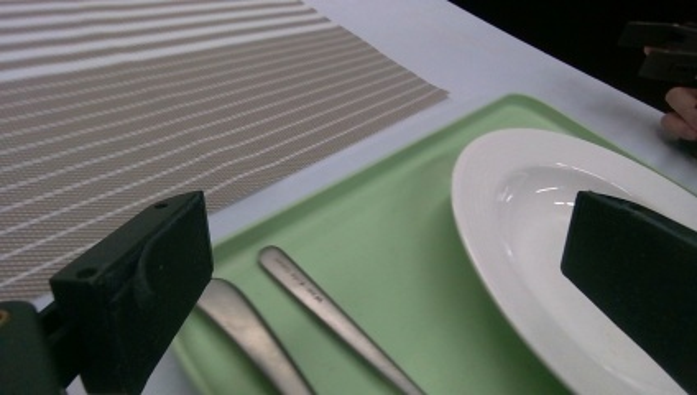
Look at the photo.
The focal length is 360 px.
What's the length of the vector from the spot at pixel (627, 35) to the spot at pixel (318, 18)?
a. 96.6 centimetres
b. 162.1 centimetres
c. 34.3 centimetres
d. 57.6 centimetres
c
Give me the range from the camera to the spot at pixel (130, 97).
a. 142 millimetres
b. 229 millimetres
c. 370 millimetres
b
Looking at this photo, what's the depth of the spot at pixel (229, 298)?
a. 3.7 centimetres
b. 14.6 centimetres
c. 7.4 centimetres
b
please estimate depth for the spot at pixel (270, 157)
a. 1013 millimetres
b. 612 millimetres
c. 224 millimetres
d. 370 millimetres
c
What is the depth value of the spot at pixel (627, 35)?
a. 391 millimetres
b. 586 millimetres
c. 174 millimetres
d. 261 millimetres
a
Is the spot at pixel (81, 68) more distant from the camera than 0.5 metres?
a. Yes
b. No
b
